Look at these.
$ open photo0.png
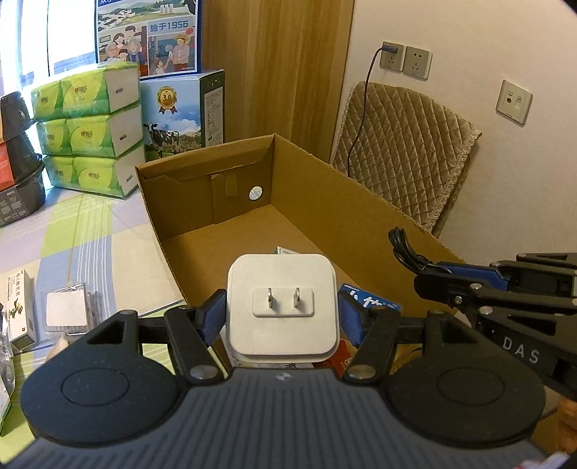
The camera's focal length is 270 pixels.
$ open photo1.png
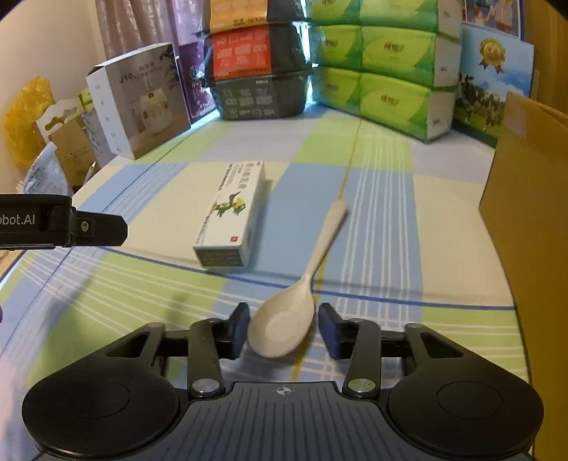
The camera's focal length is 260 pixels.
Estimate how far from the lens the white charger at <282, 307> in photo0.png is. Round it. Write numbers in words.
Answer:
thirteen centimetres
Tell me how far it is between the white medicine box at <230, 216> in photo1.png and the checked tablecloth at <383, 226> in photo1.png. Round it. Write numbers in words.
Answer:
thirteen centimetres
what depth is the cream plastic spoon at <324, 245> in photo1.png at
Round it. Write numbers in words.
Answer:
twenty-one centimetres
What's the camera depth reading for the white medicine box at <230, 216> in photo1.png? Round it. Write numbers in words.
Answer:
twenty-one centimetres
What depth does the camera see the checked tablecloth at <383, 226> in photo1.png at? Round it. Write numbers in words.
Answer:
twenty-two centimetres
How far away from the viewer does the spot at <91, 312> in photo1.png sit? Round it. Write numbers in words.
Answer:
eighteen centimetres
